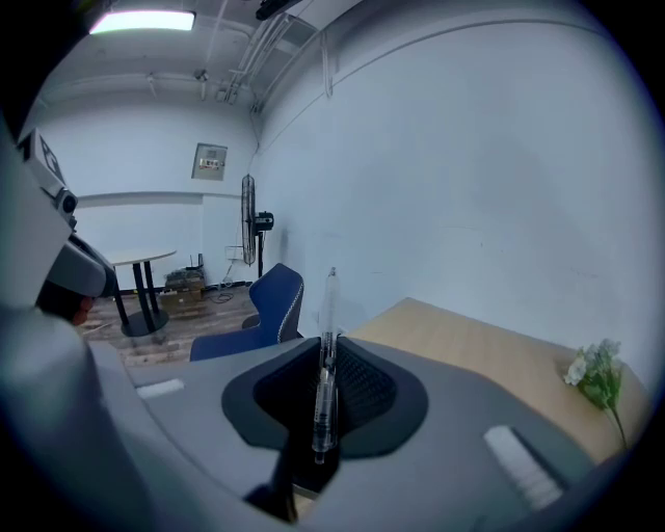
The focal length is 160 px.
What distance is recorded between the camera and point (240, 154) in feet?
6.650

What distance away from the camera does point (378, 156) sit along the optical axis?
666mm

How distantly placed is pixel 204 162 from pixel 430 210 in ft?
9.229

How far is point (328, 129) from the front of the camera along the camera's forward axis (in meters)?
0.909

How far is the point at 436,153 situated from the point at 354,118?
568 mm

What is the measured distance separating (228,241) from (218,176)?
1026mm

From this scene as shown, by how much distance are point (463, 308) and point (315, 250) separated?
894 mm

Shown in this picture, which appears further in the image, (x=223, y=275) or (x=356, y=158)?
(x=223, y=275)

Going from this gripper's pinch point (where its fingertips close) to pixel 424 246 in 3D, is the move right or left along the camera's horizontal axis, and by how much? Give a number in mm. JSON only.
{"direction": "right", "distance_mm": 379}

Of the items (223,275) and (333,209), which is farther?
(223,275)

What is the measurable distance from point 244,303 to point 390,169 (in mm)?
2092

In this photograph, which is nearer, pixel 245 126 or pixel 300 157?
pixel 300 157

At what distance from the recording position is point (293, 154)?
1269 millimetres

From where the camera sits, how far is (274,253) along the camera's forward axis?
5.268ft

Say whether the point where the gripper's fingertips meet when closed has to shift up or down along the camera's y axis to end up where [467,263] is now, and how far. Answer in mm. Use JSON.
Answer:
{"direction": "up", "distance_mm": 38}

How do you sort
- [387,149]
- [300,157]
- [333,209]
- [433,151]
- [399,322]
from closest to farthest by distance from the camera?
[399,322]
[433,151]
[387,149]
[333,209]
[300,157]

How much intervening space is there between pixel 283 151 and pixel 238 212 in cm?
132.1

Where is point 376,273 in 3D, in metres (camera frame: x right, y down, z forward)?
(0.227, 0.070, 0.729)

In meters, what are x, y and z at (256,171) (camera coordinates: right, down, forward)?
(-1.116, -1.331, 2.081)

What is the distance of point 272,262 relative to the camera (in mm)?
1651

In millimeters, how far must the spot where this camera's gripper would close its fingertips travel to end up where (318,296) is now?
1004

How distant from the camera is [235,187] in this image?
2.118 metres

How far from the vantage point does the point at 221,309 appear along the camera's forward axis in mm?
1658

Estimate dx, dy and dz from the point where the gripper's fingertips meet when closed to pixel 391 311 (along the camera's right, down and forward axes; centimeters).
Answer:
(21.0, 11.8, 37.4)

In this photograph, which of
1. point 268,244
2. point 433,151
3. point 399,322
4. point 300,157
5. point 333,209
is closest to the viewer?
point 399,322

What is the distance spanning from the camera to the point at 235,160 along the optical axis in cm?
200.4

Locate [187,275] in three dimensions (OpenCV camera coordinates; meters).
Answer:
(-2.013, 0.238, 1.767)
